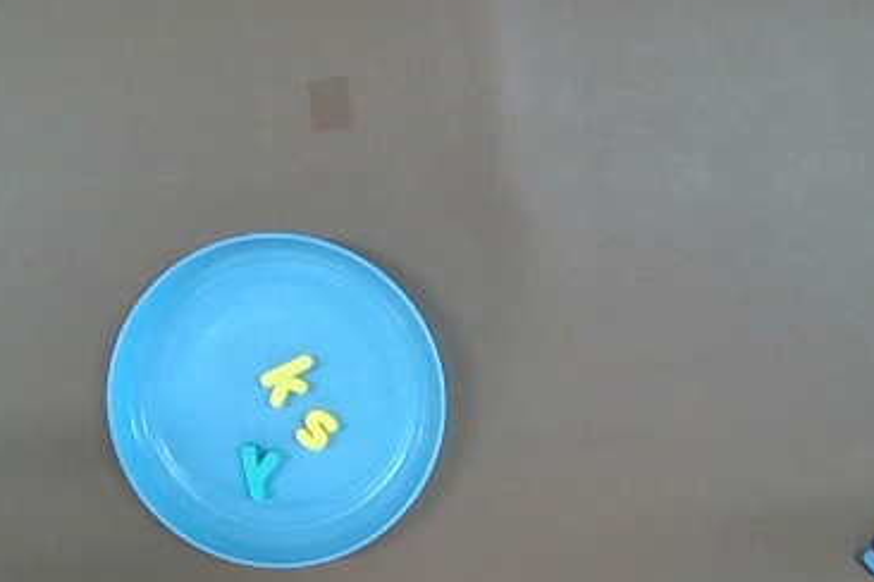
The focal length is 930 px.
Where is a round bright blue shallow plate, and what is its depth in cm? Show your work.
Position in the image: (249, 304)
Edge pixels: (108, 400), (445, 400)
Apparent size = 445 - 108 = 337 px
Physical size ≈ 19.7 cm
Depth = focal length * physical size / apparent size = 930 * 19.7 / 337 = 54.4 cm
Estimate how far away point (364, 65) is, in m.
0.541
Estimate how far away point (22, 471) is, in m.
0.571
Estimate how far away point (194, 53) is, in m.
0.540
